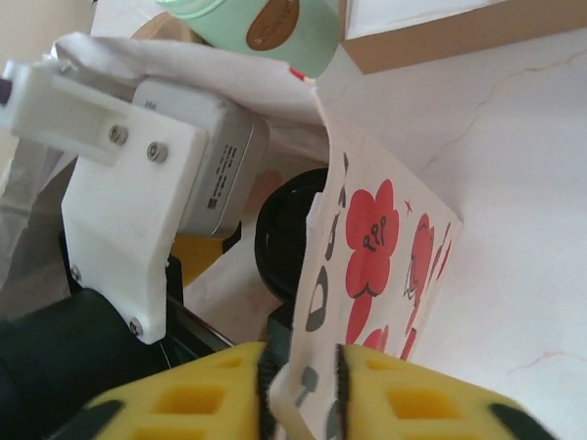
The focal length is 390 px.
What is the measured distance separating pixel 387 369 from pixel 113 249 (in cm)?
10.2

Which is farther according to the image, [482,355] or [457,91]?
[457,91]

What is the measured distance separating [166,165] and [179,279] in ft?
0.171

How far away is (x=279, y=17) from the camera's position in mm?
319

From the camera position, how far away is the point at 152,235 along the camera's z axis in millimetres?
124

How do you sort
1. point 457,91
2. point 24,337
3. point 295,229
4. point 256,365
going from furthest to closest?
point 457,91 → point 295,229 → point 24,337 → point 256,365

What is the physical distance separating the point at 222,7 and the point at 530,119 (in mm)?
248

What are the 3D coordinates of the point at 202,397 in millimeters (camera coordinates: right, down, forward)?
(-17, 33, 71)

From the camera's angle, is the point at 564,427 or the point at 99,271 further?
the point at 564,427

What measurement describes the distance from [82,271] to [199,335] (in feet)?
0.185

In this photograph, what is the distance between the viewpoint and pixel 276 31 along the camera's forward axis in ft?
1.072

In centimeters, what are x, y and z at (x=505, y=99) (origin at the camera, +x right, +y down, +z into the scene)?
(16.7, -9.5, 29.9)

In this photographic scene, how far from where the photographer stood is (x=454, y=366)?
0.944 ft

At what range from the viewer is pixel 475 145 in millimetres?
305

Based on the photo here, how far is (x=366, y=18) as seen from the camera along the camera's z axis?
0.319 meters

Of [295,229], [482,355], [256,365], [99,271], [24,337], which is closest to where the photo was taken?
[256,365]

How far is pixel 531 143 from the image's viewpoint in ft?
0.933

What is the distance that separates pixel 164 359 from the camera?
0.440 ft

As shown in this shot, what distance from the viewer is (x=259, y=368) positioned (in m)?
0.081

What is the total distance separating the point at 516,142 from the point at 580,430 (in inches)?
7.94

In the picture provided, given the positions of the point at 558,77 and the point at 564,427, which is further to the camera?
the point at 558,77

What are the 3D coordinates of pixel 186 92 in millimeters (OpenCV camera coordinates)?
(-35, -42, 128)

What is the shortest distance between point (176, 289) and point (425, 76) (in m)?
0.289
